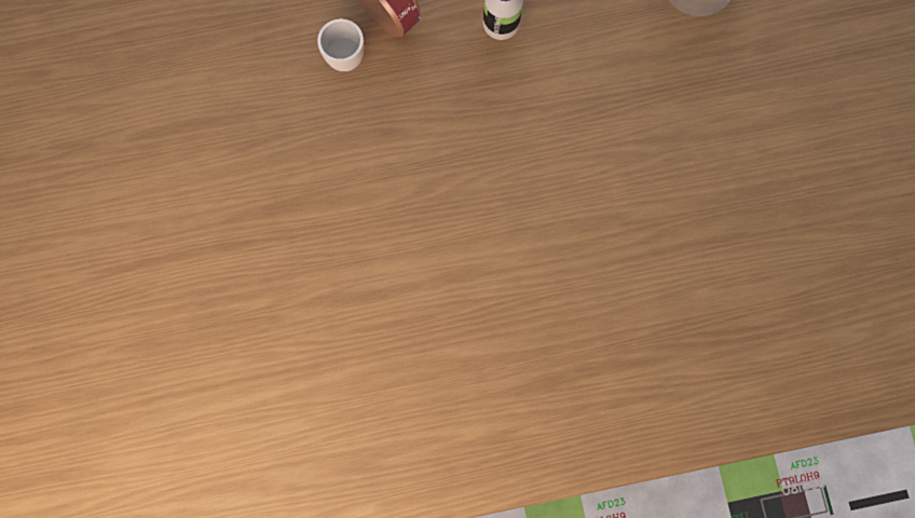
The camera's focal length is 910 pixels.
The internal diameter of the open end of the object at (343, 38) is 1.8 in.
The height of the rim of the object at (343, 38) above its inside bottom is 1.4 in.
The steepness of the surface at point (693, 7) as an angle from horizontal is 86°.
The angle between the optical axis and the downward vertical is 11°.
